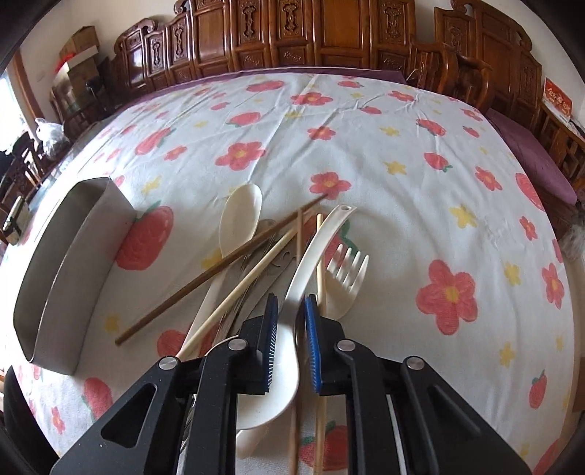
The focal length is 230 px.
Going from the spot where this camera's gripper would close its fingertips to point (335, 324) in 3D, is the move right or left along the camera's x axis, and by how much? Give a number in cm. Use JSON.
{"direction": "right", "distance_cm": 1.9}

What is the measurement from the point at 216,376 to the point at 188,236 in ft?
0.48

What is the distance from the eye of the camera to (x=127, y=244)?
0.604ft

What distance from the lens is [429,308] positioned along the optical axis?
0.13 m

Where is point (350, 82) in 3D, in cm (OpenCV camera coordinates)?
(12.1, -33.5, 35.8)

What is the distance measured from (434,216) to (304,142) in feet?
0.52

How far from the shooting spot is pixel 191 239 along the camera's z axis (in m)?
0.18

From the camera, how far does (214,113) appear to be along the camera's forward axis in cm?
31.9

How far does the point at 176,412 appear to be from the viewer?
0.156ft

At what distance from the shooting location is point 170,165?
246mm

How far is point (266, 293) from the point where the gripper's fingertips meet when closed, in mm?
25

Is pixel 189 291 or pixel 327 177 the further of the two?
pixel 327 177

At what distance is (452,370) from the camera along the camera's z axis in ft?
0.34

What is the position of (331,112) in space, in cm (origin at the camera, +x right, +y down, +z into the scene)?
(5.7, -19.0, 27.5)

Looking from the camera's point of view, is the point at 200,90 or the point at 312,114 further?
the point at 200,90

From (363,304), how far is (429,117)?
0.33 m

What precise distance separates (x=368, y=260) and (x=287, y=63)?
116.3 centimetres

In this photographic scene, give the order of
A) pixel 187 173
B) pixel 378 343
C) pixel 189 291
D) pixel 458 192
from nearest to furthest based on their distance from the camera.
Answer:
1. pixel 378 343
2. pixel 189 291
3. pixel 458 192
4. pixel 187 173

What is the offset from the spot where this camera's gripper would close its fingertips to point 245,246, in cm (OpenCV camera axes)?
(-3.4, -3.7, 3.1)

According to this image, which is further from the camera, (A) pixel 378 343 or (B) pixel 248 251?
(B) pixel 248 251

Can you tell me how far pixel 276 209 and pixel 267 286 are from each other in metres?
0.07

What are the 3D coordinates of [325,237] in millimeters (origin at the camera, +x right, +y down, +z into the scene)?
(21, -6, 136)

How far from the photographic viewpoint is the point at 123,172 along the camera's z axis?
0.26 meters

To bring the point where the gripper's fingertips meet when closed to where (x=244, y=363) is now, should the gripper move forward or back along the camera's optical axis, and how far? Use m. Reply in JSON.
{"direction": "back", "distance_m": 0.059}

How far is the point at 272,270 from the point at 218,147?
7.33 inches

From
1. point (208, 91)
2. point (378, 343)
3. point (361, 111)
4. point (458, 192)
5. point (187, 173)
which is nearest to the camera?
point (378, 343)

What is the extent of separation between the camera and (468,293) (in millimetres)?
128
